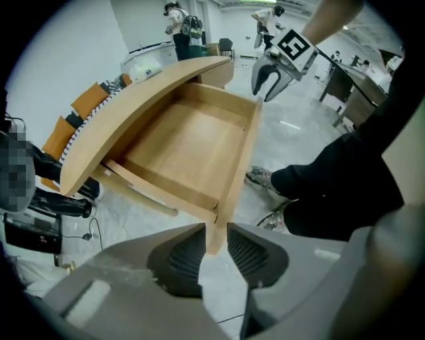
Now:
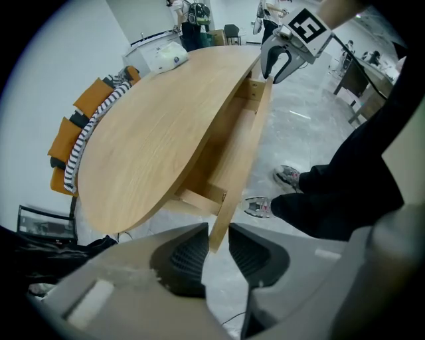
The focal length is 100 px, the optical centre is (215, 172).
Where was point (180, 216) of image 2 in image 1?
[150, 214]
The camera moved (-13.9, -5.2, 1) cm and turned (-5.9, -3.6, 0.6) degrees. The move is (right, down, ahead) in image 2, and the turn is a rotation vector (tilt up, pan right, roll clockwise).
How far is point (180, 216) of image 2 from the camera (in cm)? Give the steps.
Match in image 1: (150, 214)
Lens distortion: too large to triangulate
Estimated depth ≈ 50.9 cm
